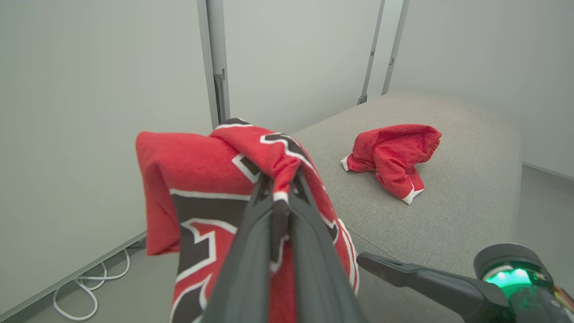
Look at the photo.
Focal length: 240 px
Question: Where along the depth axis is the spot at (123, 91), counting from the camera? Use mm. Leave out the unit.
Answer: 525

Question: Where along the depth axis is the spot at (82, 161), counting from the camera? Use mm. Leave out the unit.
Answer: 514

Question: Where along the depth axis is the spot at (245, 22), counting from the camera? Use mm. Leave out the unit.
Answer: 692

Question: Where along the depth axis is the spot at (501, 37), counting from the camera? Use mm. Leave out the unit.
Answer: 1000

Question: Where along the depth axis is the spot at (386, 60), counting from the camera? Use mm. Leave out the unit.
Answer: 1401

